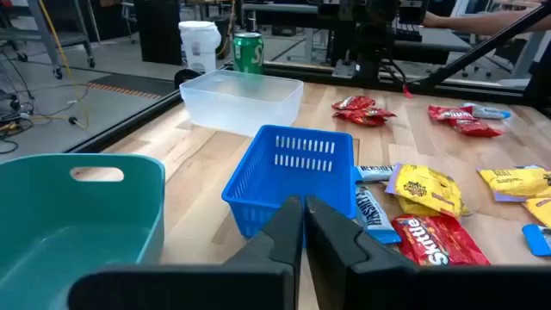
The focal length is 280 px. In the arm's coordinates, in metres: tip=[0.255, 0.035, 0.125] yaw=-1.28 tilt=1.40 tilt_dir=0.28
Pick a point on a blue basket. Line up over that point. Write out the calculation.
Blue basket: pixel (297, 162)
Going straight down, the gripper lands: below the picture
Offset right in the picture ≈ 0.019 m
Offset up in the picture ≈ 0.228 m
Picture right, in the arm's axes = (cos(yaw), sin(yaw)) = (cos(-1.28), sin(-1.28)) = (0.287, -0.958)
Picture up, in the arm's axes = (-sin(yaw), cos(yaw)) = (0.958, 0.287)
Move = offset right × picture right + offset up × picture up = 0.019 × (0.287, -0.958) + 0.228 × (0.958, 0.287) = (0.224, 0.047) m
Goal = tip + move = (0.255, 0.035) + (0.224, 0.047) = (0.479, 0.082) m
Distance to move = √(0.224² + 0.047²) = 0.229 m
Lined up to begin with (within 0.02 m)? 0.229 ≥ 0.02, so no
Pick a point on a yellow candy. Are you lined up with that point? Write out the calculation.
Yellow candy: pixel (515, 182)
Going straight down, the gripper lands: below the picture
Offset right in the picture ≈ 0.277 m
Offset up in the picture ≈ 0.186 m
Picture right, in the arm's axes = (cos(yaw), sin(yaw)) = (cos(-1.28), sin(-1.28)) = (0.287, -0.958)
Picture up, in the arm's axes = (-sin(yaw), cos(yaw)) = (0.958, 0.287)
Move = offset right × picture right + offset up × picture up = 0.277 × (0.287, -0.958) + 0.186 × (0.958, 0.287) = (0.258, -0.212) m
Goal = tip + move = (0.255, 0.035) + (0.258, -0.212) = (0.513, -0.177) m
Distance to move = √(0.258² + (-0.212)²) = 0.334 m
Lined up (within 0.02 m)? 0.334 ≥ 0.02, so no
